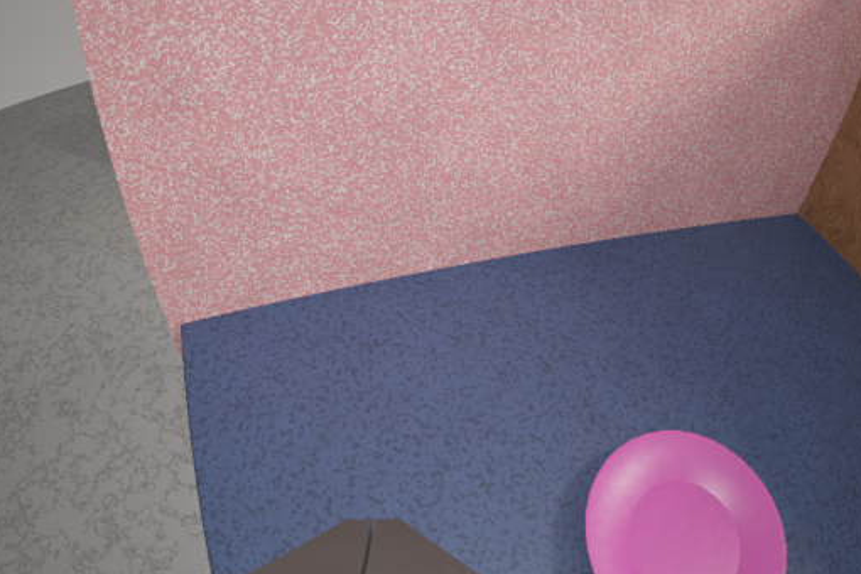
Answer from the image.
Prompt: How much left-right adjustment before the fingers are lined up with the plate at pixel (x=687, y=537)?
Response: 212 mm right

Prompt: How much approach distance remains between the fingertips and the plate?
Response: 168 mm

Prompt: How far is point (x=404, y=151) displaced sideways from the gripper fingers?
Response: 6 mm right

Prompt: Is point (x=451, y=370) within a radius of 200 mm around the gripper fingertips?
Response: No

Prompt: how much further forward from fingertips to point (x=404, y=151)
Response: 291 mm

